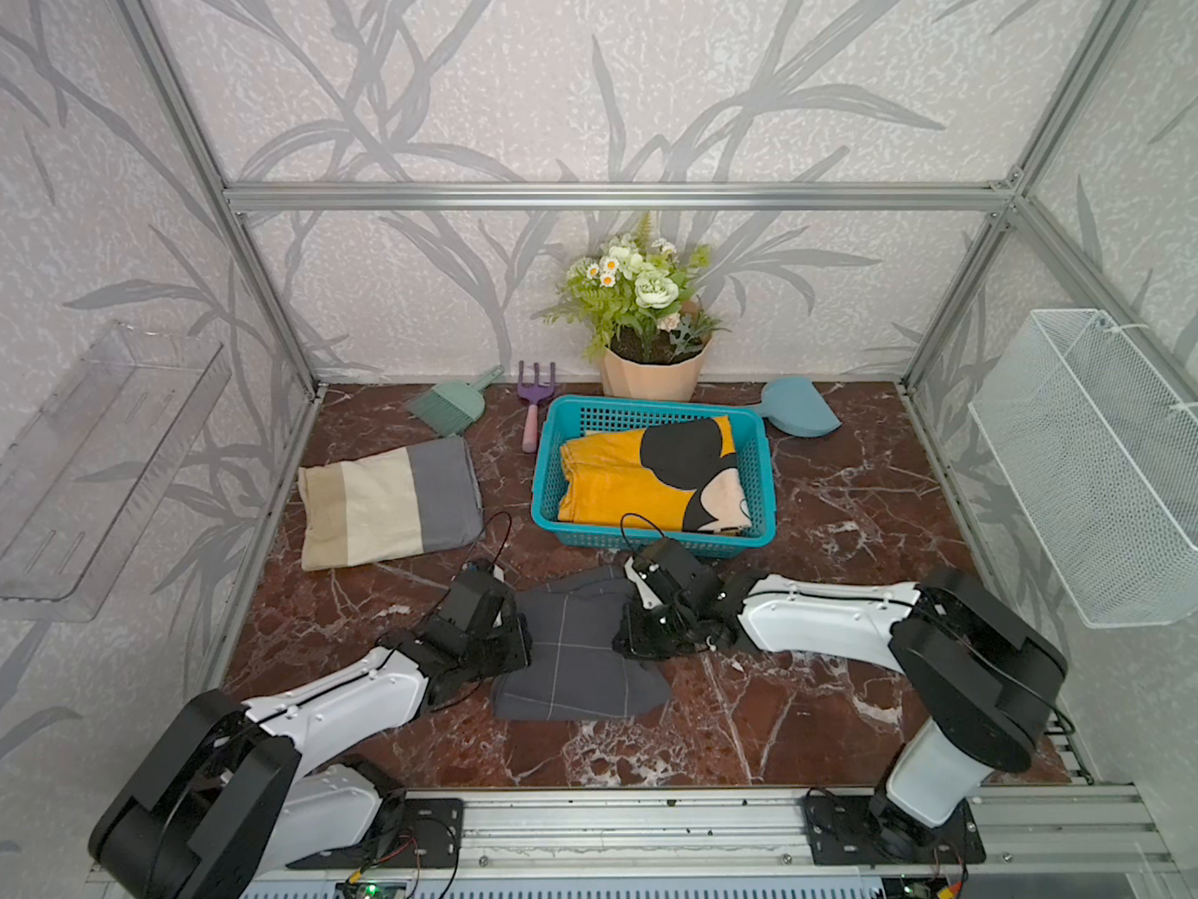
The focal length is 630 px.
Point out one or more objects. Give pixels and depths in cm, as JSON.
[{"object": "green toy dustpan", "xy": [449, 409], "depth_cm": 118.4}, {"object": "blue toy scoop", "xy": [795, 405], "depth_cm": 119.1}, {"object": "potted artificial flower plant", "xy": [631, 309], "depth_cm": 92.3}]
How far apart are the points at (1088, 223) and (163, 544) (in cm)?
132.4
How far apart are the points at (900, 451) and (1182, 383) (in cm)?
45.7
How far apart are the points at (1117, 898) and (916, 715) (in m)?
0.256
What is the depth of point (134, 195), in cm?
80.5
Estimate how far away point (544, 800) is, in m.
0.779
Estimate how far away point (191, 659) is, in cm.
91.6
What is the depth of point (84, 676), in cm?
73.0
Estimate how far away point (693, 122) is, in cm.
90.8
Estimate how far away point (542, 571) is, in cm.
97.7
